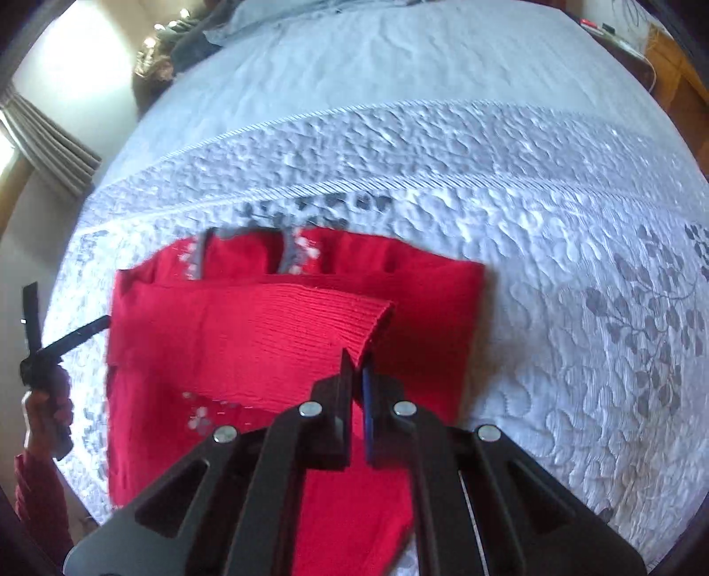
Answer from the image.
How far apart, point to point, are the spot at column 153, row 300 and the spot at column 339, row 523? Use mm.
about 331 mm
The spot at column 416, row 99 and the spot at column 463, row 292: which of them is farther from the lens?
the spot at column 416, row 99
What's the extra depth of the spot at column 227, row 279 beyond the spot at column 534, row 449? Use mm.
about 129 mm
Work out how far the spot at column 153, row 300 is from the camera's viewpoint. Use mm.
about 285 mm
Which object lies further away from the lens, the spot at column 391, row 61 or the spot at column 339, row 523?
the spot at column 391, row 61
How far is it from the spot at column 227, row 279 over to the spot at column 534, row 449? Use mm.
about 329 mm
